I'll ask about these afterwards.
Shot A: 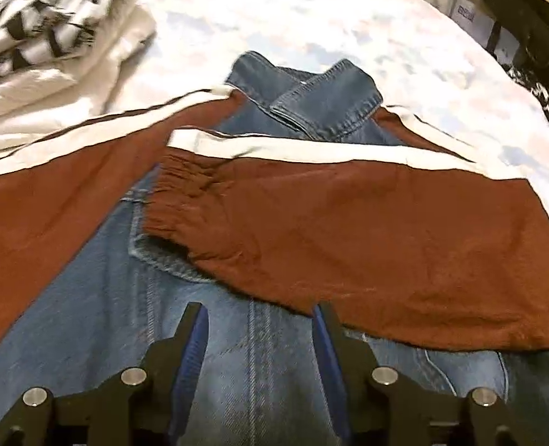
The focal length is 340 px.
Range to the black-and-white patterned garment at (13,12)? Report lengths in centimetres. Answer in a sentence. It's 21.1 cm away.
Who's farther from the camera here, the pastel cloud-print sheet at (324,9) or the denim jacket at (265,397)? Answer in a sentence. The pastel cloud-print sheet lies farther out.
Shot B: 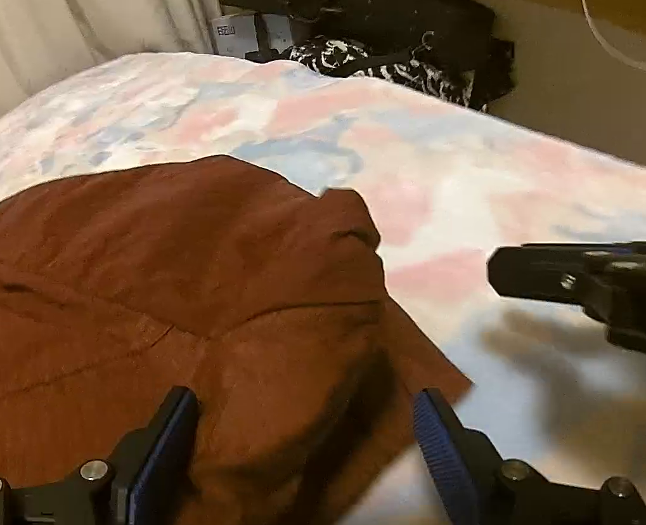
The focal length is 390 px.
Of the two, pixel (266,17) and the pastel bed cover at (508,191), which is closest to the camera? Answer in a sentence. The pastel bed cover at (508,191) is closer to the camera.
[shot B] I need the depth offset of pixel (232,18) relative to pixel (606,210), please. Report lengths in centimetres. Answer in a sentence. It's 93.8 cm deeper.
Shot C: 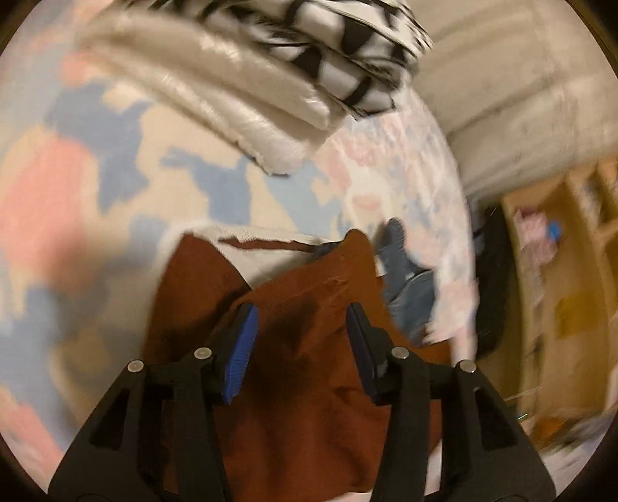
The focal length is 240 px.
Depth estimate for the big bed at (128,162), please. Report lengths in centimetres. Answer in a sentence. It's roughly 12.7 cm from the lens.
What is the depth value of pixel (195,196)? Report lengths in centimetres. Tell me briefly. Estimated at 16.0 cm.
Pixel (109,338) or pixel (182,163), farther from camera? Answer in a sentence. Pixel (182,163) is the more distant one.
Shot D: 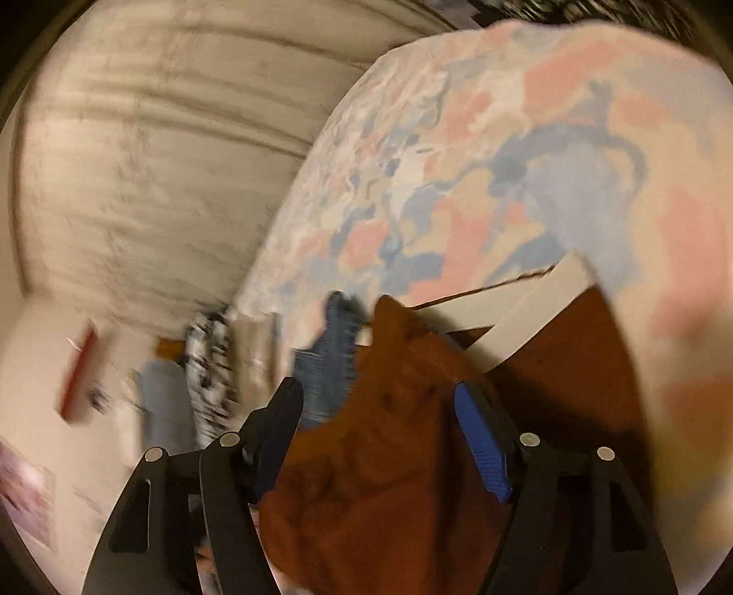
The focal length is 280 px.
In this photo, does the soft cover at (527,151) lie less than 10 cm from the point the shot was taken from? no
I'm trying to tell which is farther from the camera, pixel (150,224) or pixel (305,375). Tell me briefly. Farther: pixel (150,224)
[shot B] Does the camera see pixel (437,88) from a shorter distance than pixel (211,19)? yes
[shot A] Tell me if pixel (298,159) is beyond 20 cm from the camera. yes
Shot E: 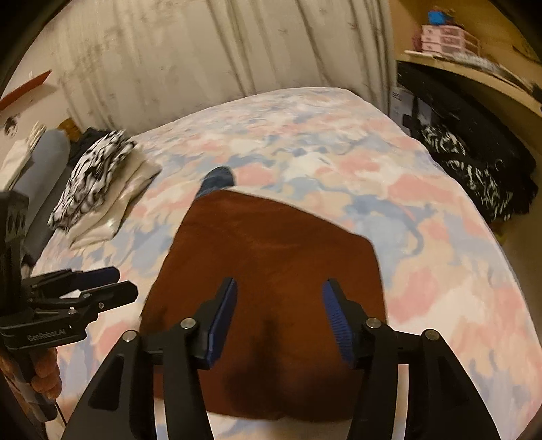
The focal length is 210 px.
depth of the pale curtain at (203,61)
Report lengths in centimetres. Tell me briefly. Maybe 108.2 cm.
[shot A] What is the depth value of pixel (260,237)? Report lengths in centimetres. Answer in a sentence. I'd estimate 25.9 cm.
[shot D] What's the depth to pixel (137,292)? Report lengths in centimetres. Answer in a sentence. I'd say 161.3 cm.
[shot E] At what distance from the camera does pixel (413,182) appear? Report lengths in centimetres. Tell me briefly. Depth: 40.1 cm.
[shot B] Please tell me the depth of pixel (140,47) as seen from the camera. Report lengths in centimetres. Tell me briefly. About 119.8 cm from the camera.
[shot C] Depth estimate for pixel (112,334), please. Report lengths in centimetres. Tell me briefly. About 10.1 cm from the camera.
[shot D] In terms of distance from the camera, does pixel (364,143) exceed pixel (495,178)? yes
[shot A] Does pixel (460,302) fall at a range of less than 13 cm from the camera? no
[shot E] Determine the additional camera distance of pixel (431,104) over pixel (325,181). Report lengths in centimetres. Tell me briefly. 18.8 cm, approximately.
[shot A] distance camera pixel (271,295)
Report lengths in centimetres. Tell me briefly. Close to 24.0 cm.
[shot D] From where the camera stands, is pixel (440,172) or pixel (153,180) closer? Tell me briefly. Going with pixel (440,172).
